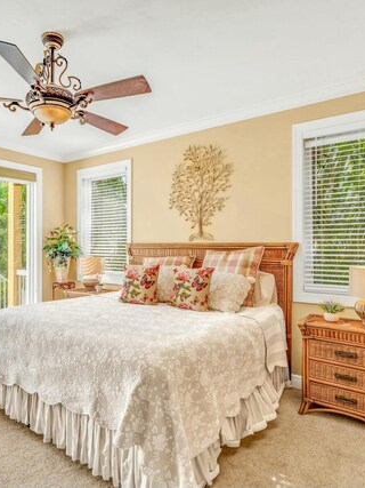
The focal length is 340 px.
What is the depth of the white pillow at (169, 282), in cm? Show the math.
Edges: (181, 265), (161, 302)
True size ≈ 41.1 cm
Size in pixels = √((181 − 161)² + (302 − 265)²) = 42 px
Distance = focal length × true size / size in pixels = 340 × 41.1 / 42 = 332.7 cm
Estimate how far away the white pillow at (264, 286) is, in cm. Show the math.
Edges: (264, 271), (263, 306)
True size ≈ 33.4 cm
Size in pixels = √((264 − 263)² + (306 − 271)²) = 35 px
Distance = focal length × true size / size in pixels = 340 × 33.4 / 35 = 324.5 cm
